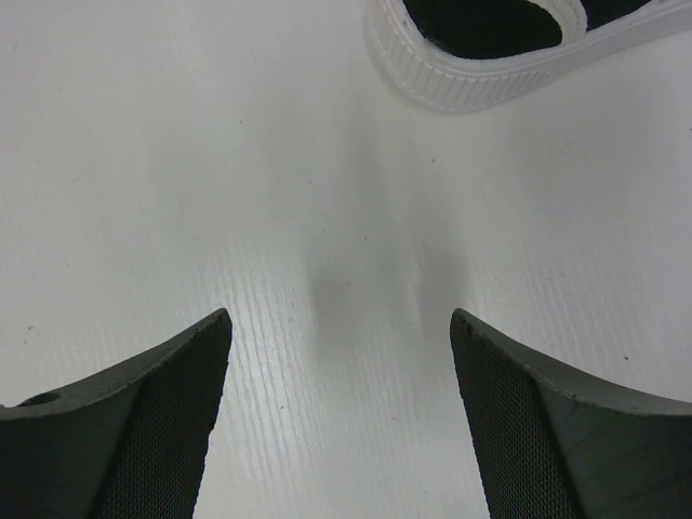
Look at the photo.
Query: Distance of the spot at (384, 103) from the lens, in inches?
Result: 7.8 in.
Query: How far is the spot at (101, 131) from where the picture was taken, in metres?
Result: 0.214 m.
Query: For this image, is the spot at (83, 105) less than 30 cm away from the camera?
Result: Yes.
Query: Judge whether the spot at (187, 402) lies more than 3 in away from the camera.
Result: Yes.
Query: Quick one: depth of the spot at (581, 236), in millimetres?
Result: 190 mm.
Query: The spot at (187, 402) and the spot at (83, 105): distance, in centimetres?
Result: 18.5 cm.
